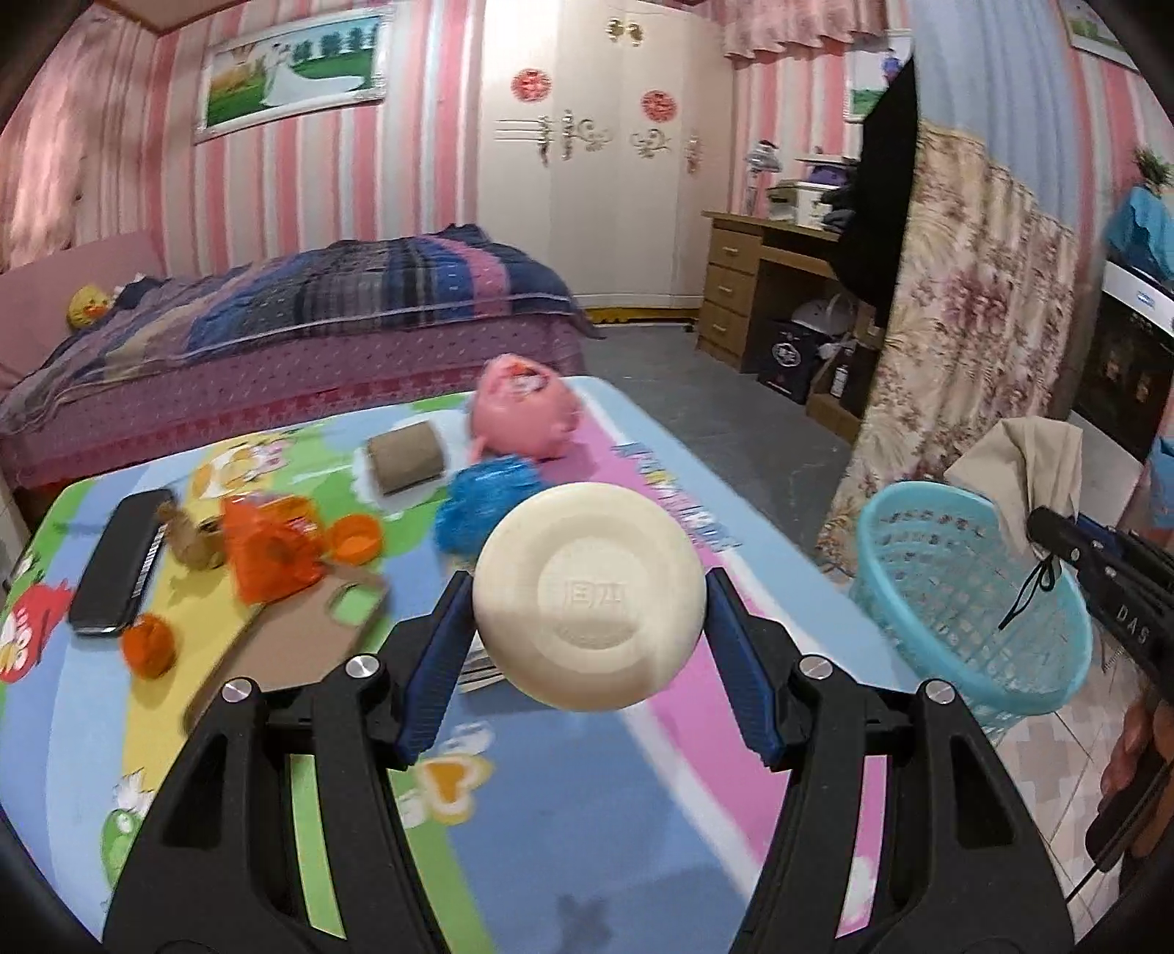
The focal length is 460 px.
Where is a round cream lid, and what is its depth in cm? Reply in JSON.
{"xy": [588, 584], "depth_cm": 10.5}
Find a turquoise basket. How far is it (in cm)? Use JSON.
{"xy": [939, 581], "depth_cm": 35.6}
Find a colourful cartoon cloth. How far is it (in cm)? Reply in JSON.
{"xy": [609, 833], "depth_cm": 14.0}
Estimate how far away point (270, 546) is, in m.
0.217
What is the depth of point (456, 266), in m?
1.023
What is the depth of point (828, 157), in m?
1.466
